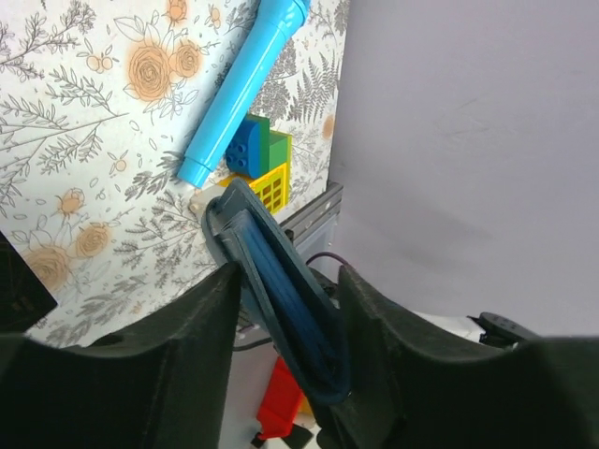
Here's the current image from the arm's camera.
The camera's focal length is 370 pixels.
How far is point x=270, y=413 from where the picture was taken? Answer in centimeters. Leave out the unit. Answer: 74.3
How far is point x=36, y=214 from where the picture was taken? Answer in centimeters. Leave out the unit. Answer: 24.7
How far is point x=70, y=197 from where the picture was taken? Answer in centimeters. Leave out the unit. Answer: 26.5
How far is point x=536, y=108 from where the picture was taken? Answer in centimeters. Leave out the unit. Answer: 51.8
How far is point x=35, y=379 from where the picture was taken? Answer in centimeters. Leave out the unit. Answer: 3.6
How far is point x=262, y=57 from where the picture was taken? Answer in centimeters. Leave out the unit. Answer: 35.0
